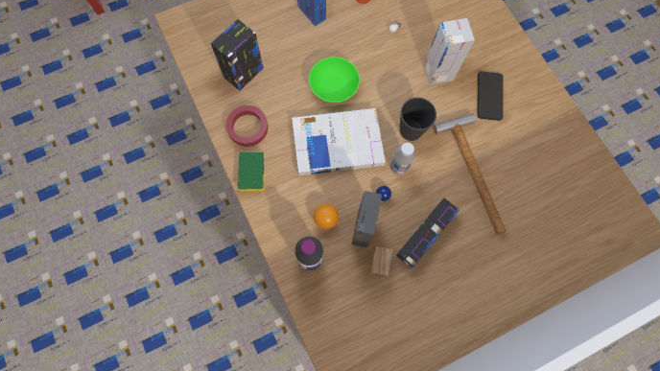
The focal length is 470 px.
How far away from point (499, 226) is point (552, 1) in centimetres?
188.0

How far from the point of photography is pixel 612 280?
42.98 inches

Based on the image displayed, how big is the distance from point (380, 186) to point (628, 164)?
167.5cm

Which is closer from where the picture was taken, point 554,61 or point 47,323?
point 47,323

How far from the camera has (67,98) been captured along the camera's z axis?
2290 mm

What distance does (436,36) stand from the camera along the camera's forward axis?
116.9 centimetres

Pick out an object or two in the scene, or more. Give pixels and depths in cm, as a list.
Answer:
- bottle [309,253]: 99.7 cm
- phone [490,96]: 128.2 cm

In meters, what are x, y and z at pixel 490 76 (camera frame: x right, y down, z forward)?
(0.444, -0.302, 1.300)

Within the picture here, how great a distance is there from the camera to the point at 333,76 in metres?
1.296

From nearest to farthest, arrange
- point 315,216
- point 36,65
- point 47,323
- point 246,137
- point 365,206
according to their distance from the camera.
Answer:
point 365,206 < point 315,216 < point 246,137 < point 47,323 < point 36,65

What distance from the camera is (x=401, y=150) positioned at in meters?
1.107

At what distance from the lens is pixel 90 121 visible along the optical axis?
88.87 inches

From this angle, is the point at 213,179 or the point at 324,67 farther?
the point at 213,179

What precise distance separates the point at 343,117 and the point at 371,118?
73 millimetres

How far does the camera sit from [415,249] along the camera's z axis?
112.4 cm

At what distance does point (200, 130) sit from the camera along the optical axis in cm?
225.3

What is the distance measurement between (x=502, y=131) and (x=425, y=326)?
552 millimetres

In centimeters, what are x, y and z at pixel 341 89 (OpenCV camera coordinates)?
(3.0, -26.2, 128.5)
